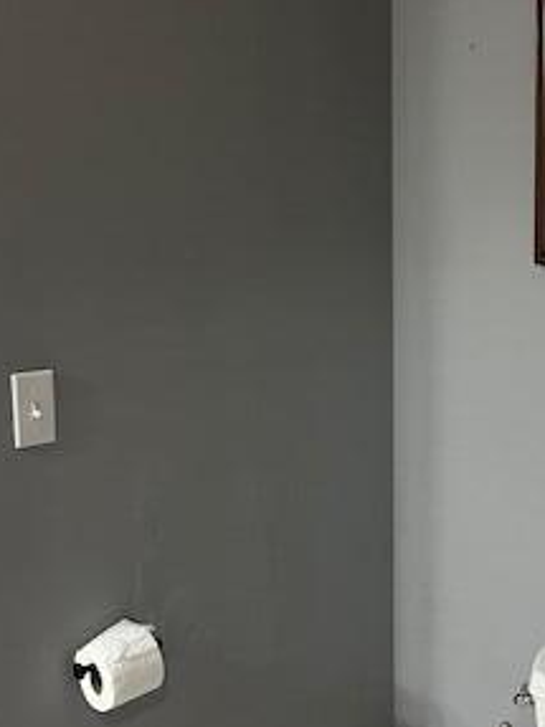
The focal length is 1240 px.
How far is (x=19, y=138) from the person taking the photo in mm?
1864

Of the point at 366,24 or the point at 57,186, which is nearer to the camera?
the point at 57,186

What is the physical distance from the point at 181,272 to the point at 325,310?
337 mm

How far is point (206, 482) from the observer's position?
216 cm

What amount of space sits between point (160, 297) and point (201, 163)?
23 centimetres

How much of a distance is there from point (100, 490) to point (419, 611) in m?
0.78

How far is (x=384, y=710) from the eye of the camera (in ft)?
8.28

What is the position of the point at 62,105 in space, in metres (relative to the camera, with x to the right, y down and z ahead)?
(-0.31, -0.39, 1.91)

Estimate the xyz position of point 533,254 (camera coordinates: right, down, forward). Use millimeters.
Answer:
(456, -190, 2143)

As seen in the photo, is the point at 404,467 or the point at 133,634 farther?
the point at 404,467

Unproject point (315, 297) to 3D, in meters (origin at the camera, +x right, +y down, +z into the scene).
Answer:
(0.08, -0.12, 2.28)

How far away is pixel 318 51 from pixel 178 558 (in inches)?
36.4

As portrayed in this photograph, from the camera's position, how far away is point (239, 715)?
2.27m

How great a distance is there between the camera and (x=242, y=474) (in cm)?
221

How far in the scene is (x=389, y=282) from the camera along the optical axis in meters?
2.40

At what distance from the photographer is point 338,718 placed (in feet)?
8.00

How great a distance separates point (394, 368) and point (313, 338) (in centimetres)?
22

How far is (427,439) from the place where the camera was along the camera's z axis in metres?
2.39

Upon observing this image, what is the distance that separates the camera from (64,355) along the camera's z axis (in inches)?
76.7

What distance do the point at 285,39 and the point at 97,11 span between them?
379mm
